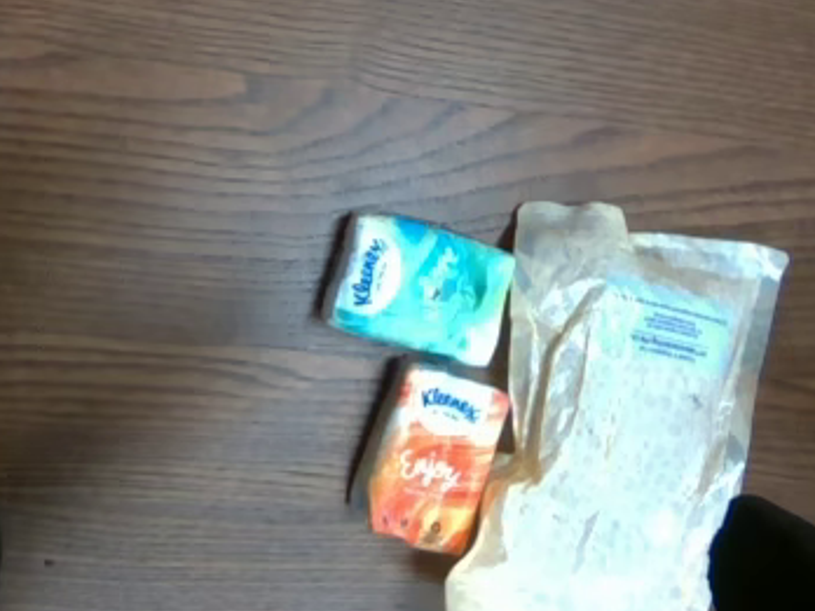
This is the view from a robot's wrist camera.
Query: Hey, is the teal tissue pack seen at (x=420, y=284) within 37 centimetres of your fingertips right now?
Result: Yes.
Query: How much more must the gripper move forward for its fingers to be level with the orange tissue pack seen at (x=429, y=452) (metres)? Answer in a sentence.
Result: Projected onto the approach axis, the distance from the fingertips to the orange tissue pack seen at (x=429, y=452) comes to 0.190 metres.
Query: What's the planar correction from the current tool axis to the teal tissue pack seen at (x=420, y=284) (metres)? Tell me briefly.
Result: Move 0.031 metres right and 0.081 metres down.
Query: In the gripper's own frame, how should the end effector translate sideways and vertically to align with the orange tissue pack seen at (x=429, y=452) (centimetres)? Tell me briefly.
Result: It's 3.5 centimetres right and 14.9 centimetres down.
